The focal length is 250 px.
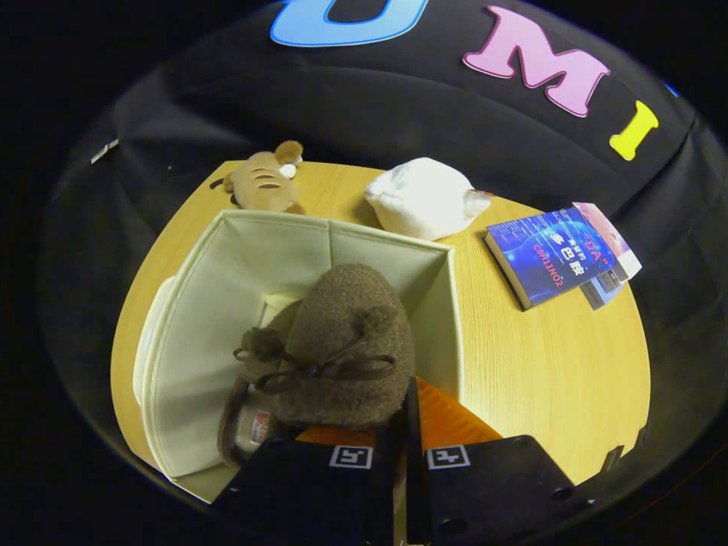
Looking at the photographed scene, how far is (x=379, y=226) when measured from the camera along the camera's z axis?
407 mm

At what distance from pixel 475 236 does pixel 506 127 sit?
0.324 m

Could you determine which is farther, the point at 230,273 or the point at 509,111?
the point at 509,111

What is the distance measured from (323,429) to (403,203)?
29.1cm

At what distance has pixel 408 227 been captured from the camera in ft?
1.093

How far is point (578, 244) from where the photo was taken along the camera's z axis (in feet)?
1.123

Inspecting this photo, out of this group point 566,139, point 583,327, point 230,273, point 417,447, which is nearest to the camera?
point 417,447

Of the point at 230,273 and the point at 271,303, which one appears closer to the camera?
the point at 230,273

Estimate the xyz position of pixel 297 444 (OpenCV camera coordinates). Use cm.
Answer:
(-2.7, 6.9, 6.6)

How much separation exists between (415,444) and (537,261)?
0.396 meters

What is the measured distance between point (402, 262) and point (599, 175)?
0.774 m

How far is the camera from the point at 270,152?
436 millimetres

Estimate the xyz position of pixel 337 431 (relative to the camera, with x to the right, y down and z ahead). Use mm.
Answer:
(-14, 76, 85)

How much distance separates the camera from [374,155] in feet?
1.725

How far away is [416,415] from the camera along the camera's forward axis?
0.304 ft

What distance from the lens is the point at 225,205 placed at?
417mm

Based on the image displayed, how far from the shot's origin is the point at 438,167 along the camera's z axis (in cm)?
31.8
